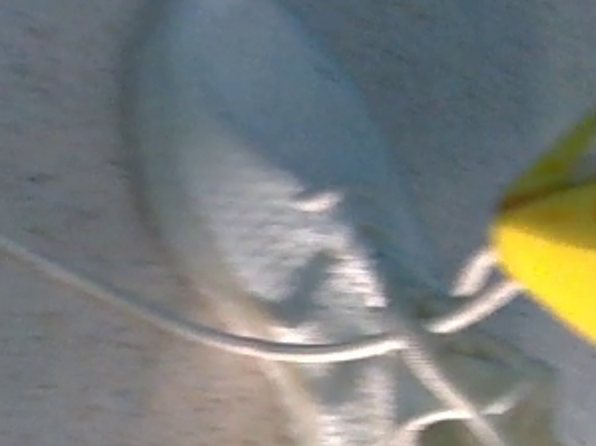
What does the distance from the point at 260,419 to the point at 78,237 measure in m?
0.084

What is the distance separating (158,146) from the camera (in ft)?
0.845

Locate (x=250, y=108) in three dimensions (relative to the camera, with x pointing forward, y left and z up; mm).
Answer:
(261, 16, 37)

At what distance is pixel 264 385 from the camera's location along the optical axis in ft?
0.850

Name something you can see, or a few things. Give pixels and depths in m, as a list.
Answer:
- sneaker [258,184]: 0.237 m

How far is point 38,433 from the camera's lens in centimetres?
21.9

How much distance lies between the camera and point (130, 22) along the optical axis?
0.925 feet

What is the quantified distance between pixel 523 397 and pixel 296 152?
0.105 metres

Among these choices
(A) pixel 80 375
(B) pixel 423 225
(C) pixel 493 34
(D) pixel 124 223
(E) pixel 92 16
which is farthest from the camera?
(C) pixel 493 34

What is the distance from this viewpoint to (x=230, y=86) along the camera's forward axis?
26.3 centimetres

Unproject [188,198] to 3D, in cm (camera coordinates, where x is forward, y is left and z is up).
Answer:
(24.6, 3.5, 0.8)

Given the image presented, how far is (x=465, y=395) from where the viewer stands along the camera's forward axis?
198 millimetres

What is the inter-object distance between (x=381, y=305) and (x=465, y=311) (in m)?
0.026

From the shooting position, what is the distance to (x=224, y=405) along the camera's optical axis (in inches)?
9.84

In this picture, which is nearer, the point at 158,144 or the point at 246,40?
the point at 158,144

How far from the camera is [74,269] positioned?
242 millimetres

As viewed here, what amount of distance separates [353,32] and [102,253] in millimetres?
147

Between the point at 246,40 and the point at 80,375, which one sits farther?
the point at 246,40
